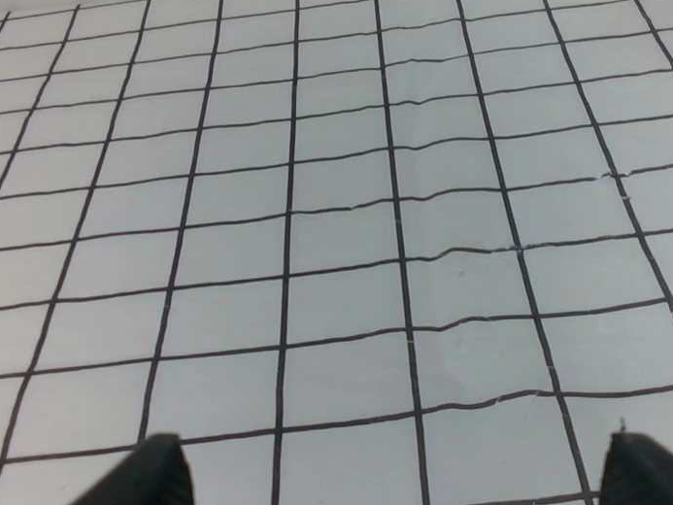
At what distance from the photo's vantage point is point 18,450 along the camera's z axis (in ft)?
1.02

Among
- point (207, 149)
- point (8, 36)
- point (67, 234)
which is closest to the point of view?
point (67, 234)

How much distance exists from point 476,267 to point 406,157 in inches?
3.30

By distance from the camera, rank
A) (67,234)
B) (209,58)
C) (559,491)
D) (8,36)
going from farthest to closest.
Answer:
1. (8,36)
2. (209,58)
3. (67,234)
4. (559,491)

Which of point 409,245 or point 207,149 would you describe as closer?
point 409,245

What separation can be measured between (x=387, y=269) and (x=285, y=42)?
0.695 feet

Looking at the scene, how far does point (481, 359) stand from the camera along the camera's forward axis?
309 millimetres

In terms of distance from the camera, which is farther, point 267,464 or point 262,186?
point 262,186

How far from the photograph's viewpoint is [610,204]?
362 millimetres

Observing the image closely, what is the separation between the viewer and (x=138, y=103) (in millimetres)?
483

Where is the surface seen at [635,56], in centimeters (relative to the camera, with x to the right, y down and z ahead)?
(15.3, -10.0, 44.6)

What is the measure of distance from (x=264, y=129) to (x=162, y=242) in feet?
0.30

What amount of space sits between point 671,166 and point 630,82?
0.236 feet

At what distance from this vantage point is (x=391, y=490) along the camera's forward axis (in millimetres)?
274

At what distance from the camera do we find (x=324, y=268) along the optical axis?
359 millimetres

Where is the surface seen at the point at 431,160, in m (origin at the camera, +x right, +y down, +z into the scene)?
(0.044, -0.043, 0.405)

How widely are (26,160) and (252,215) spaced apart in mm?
136

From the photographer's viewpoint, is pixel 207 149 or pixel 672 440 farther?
pixel 207 149

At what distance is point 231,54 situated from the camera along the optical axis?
0.51m

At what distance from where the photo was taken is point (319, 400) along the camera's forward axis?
306mm

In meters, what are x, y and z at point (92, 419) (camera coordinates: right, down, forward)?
(-0.087, 0.059, 0.316)

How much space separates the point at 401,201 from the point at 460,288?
2.46 inches

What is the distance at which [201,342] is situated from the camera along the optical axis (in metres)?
0.34
